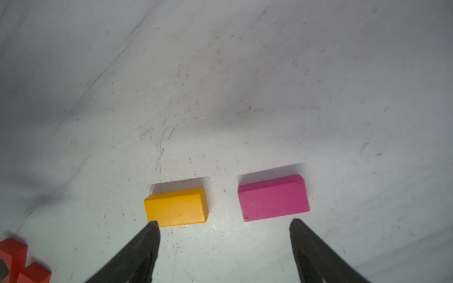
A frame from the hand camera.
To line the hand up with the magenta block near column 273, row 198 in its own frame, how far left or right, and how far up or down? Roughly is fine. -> right: 4 cm, down: 2 cm
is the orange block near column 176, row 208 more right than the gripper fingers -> no
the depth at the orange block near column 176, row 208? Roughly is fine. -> 16 cm
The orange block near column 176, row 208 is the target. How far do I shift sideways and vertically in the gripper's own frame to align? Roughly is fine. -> left: 5 cm, down: 4 cm
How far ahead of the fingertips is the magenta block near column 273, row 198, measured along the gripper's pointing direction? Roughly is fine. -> 4 cm
